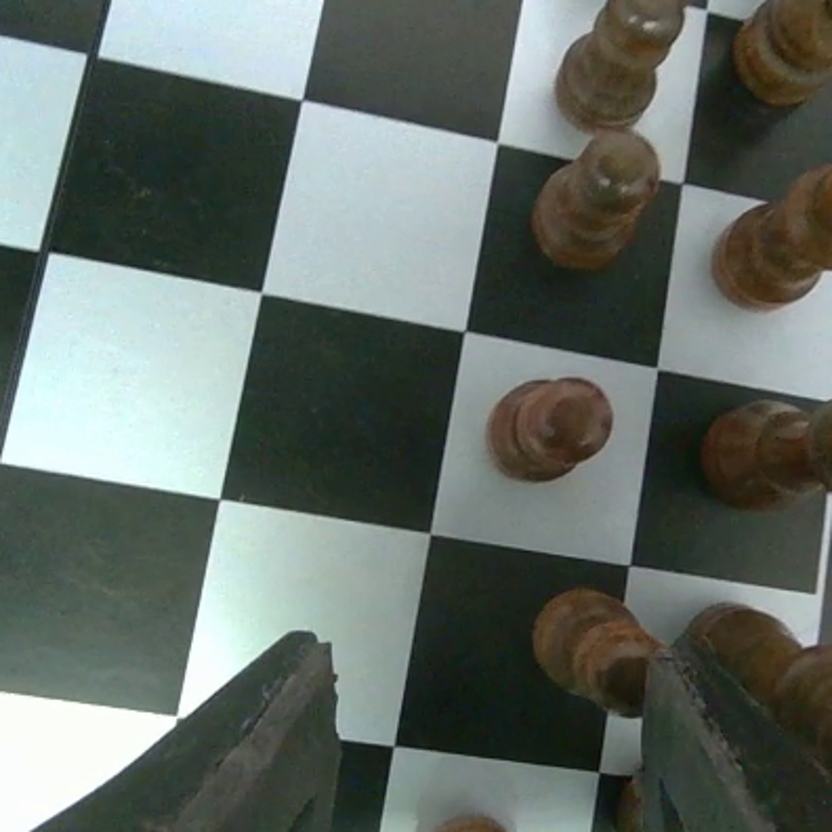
What's the camera depth reading for the chessboard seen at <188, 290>? No need to be exact. Answer: 12 cm
what in-plane offset gets the end effector aligned with the chessboard in the wrist cam view
No need to be exact. Answer: 5 cm to the left, 3 cm up
In gripper-forward terms, how far away is the dark pawn seen at <589, 206> from the tips? No need to be exact. Answer: 4 cm
How far above or below the gripper's pointing line does the dark pawn seen at <589, 206> sit in the in-hand camera? No need to be exact. Answer: 5 cm up
The dark pawn seen at <589, 206>: left or right of the hand? Answer: right
